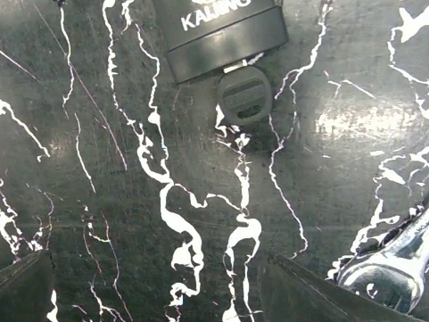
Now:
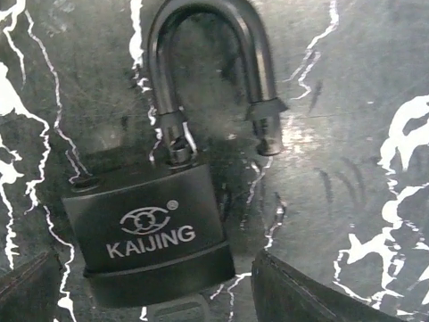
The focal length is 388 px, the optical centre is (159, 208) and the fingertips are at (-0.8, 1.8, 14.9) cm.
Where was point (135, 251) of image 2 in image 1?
[203, 20]
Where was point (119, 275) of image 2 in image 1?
[191, 43]
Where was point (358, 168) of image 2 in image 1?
out of view
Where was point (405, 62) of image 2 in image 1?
out of view
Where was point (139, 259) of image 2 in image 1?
[206, 27]
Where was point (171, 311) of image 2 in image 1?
[237, 91]
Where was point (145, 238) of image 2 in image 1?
[210, 5]
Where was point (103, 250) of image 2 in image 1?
[179, 24]
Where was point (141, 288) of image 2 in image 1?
[209, 53]
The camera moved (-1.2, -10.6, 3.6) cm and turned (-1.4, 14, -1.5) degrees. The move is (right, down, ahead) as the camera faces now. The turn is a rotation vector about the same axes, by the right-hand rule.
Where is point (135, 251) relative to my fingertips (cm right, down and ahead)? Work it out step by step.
Match in image 1: (203, 20)
Lens distortion: small
With the camera's turn undone = (203, 20) rotated by (1.4, -14, 1.5) degrees = (113, 8)
Disparity in y = 8 - 251 = -243 px
Pixels from centre = 8 - 208 = -200 px
Depth = (focal length * move down - pixels from centre * move ahead) / disparity = (388 * (-10.6) - (-200) * 3.6) / (-243) = (-4112.8 - (-720)) / (-243) = -3392.8 / (-243) = 14.0 cm
Right of the camera = (x - centre x) * depth / focal length = (135 - 159) * 14.0 / 388 = -0.9 cm
Down from the camera = (y - centre y) * depth / focal length = (251 - 208) * 14.0 / 388 = 1.6 cm
Offset = (right, down, depth) - fingertips = (-0.9, 1.6, 14.0) - (-0.8, 1.8, 14.9) = (-0.1, -0.2, -0.9) cm
Between the fingers? yes
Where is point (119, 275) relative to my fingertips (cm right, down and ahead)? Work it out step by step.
Match in image 1: (191, 43)
Lens distortion: small
With the camera's turn undone = (191, 43) rotated by (1.4, -14, 1.5) degrees = (100, 30)
Disparity in y = 30 - 275 = -245 px
Pixels from centre = 30 - 208 = -178 px
Depth = (focal length * move down - pixels from centre * move ahead) / disparity = (388 * (-10.6) - (-178) * 3.6) / (-245) = (-4112.8 - (-640.8)) / (-245) = -3472 / (-245) = 14.2 cm
Right of the camera = (x - centre x) * depth / focal length = (119 - 159) * 14.2 / 388 = -1.5 cm
Down from the camera = (y - centre y) * depth / focal length = (275 - 208) * 14.2 / 388 = 2.5 cm
Offset = (right, down, depth) - fingertips = (-1.5, 2.5, 14.2) - (-0.8, 1.8, 14.9) = (-0.7, 0.7, -0.7) cm
Between the fingers? yes
